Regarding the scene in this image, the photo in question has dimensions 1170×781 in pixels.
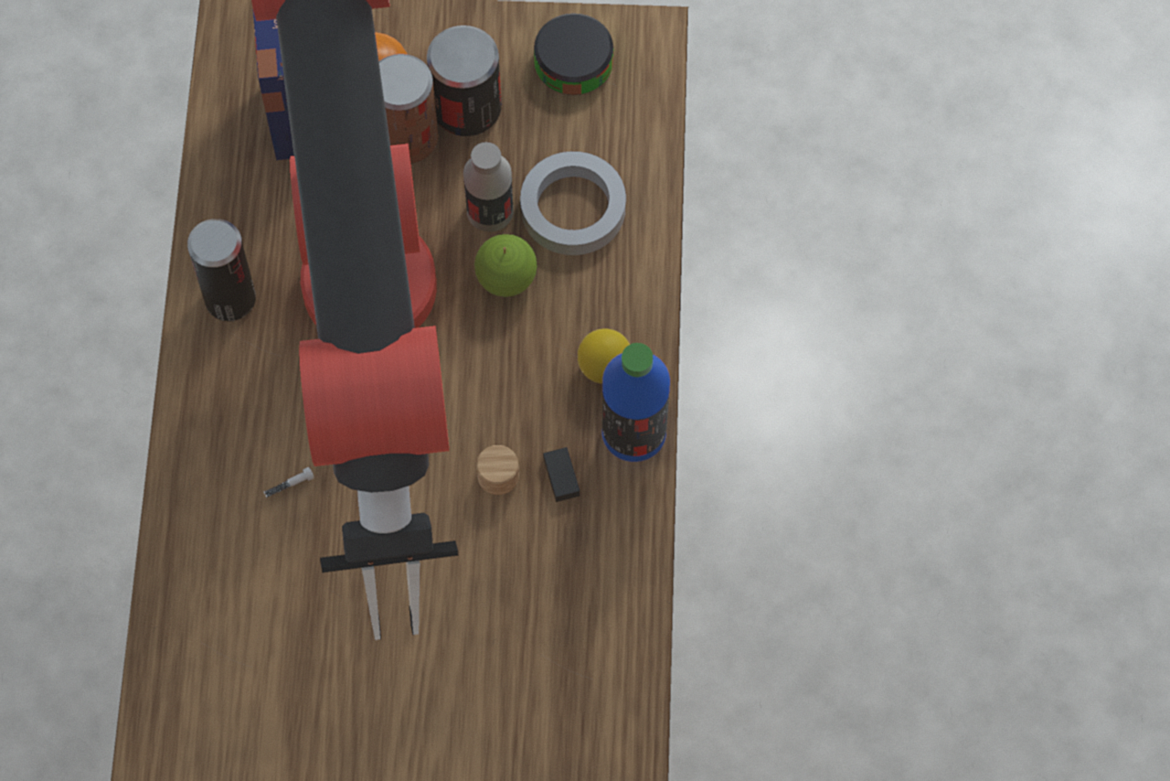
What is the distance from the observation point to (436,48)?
2.687 meters

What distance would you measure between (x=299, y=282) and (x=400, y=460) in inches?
22.35

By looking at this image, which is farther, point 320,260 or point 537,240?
point 537,240

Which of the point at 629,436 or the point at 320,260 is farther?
the point at 629,436

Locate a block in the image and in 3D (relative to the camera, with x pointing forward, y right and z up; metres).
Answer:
(561, 474), at (2.600, -0.023, -0.083)

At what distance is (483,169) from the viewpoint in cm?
262.1

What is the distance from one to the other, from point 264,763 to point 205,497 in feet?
0.927

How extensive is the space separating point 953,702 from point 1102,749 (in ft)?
0.627

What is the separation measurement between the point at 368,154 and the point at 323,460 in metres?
0.257

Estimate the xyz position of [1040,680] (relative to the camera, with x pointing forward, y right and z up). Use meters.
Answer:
(3.277, 0.572, -0.364)

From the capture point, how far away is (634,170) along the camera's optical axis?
2.754m

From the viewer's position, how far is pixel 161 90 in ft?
11.879

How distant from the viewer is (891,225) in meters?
3.536

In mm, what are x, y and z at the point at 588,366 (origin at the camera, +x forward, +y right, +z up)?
(2618, 3, 24)

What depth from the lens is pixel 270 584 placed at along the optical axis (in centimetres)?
256.8

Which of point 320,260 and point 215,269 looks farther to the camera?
point 215,269

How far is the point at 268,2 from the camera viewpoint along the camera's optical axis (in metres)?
2.185

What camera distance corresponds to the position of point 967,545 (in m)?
3.350
